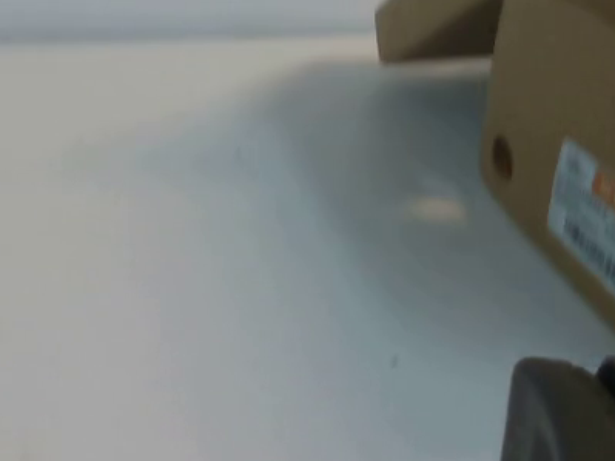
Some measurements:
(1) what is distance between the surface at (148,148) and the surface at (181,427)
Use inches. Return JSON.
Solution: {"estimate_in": 10.2}
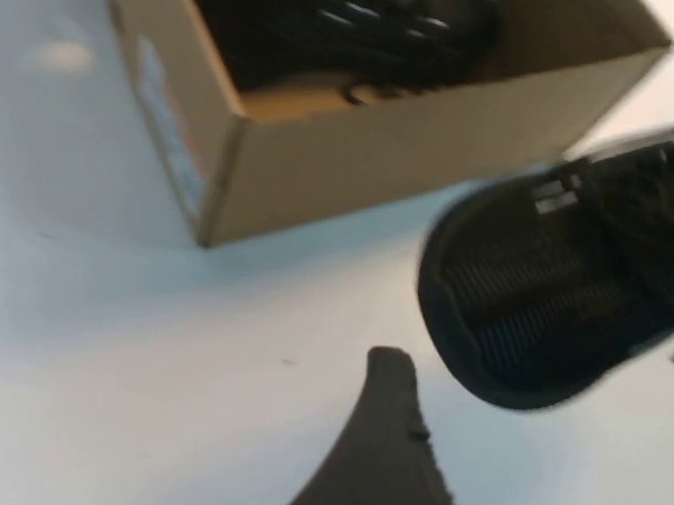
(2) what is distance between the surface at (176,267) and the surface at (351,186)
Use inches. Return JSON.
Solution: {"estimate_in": 4.6}
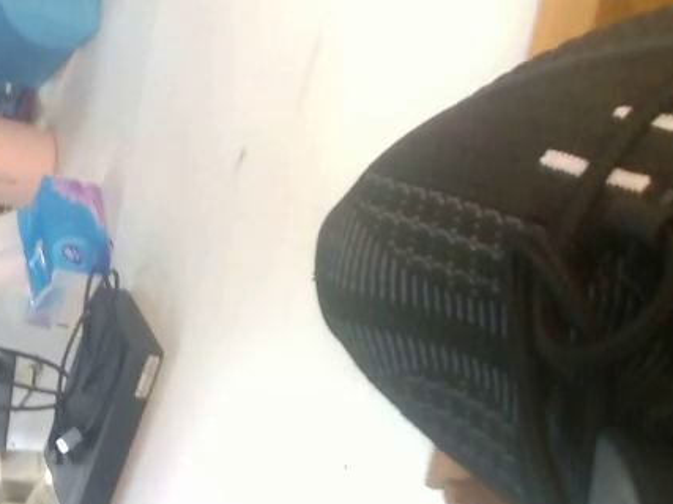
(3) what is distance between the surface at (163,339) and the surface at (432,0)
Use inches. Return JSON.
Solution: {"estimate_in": 14.9}
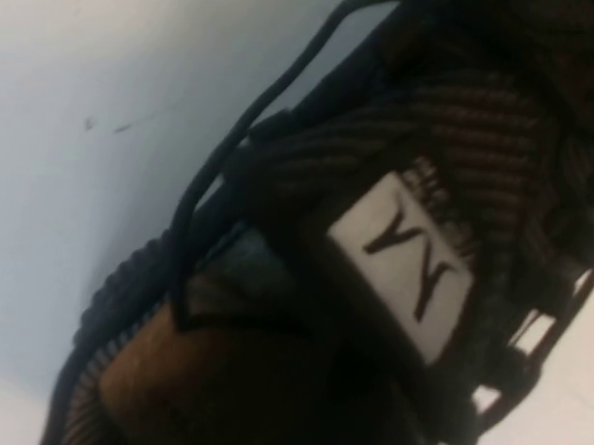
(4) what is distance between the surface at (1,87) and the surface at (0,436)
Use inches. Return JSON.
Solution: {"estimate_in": 4.8}
